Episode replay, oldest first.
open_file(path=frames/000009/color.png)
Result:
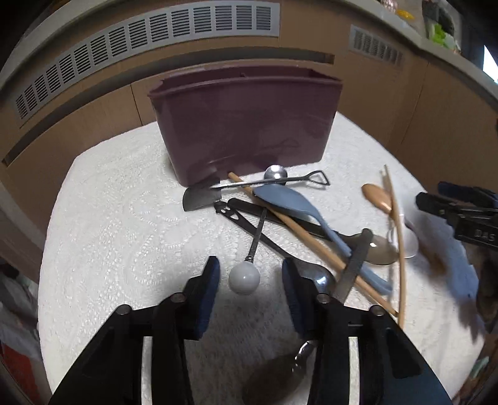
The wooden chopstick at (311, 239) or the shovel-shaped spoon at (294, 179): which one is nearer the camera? wooden chopstick
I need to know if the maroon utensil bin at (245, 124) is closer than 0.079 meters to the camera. No
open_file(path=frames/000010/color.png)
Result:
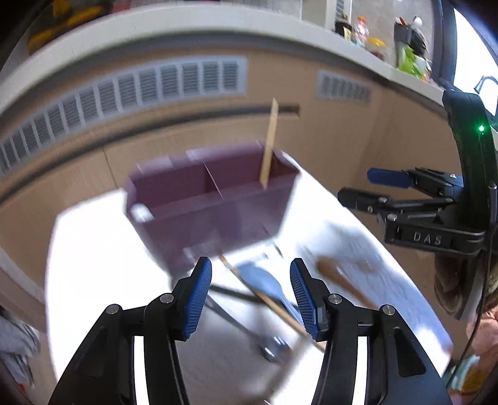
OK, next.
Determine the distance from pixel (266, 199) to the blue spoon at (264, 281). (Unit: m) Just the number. 0.090
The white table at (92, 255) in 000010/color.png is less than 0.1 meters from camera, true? No
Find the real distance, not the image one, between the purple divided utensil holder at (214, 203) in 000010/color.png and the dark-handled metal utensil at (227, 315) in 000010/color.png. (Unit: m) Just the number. 0.125
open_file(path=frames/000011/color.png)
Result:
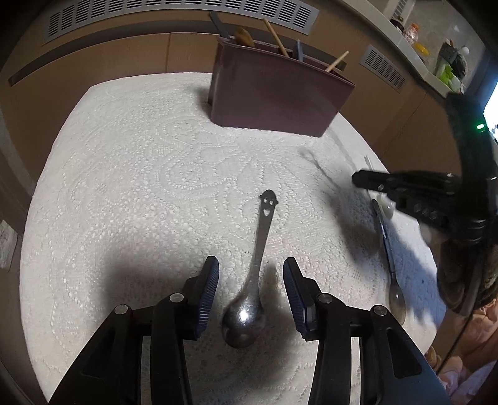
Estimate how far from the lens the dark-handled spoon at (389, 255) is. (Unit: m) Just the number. 0.196
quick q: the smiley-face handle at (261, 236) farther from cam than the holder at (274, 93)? No
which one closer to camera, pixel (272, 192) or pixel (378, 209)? pixel (272, 192)
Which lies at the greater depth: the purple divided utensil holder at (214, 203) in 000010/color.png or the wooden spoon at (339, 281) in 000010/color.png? wooden spoon
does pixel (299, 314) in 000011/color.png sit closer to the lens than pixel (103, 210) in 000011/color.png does Yes
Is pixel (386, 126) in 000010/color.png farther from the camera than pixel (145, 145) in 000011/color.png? Yes
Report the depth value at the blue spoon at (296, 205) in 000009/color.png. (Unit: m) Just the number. 0.154
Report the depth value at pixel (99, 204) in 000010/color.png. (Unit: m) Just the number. 0.294
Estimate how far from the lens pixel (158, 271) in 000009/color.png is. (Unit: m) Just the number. 0.139
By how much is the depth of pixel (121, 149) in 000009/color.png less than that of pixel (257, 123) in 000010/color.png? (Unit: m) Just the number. 0.138
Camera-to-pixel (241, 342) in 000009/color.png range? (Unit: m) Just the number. 0.108
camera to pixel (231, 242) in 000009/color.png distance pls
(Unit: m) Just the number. 0.157
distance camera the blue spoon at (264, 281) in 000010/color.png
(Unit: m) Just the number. 0.204
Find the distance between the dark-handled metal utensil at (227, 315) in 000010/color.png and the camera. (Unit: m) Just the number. 0.190
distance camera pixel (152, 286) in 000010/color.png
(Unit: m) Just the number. 0.203
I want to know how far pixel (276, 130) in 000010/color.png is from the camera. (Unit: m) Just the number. 0.426
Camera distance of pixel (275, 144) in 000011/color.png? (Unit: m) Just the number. 0.242
